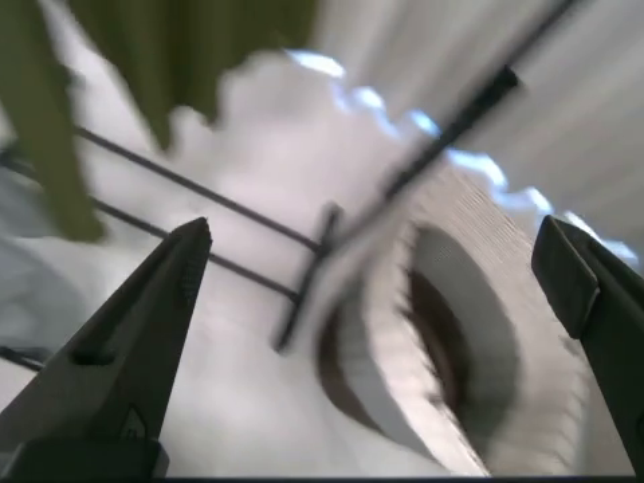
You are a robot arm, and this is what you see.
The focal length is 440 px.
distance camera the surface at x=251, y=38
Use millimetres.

617 millimetres

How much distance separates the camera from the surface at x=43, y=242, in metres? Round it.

0.92 metres

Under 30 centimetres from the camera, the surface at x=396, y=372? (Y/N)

N

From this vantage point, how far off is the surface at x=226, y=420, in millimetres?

915 millimetres

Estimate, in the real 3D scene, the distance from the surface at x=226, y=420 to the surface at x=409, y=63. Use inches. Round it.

39 inches

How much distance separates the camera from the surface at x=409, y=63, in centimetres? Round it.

115 centimetres

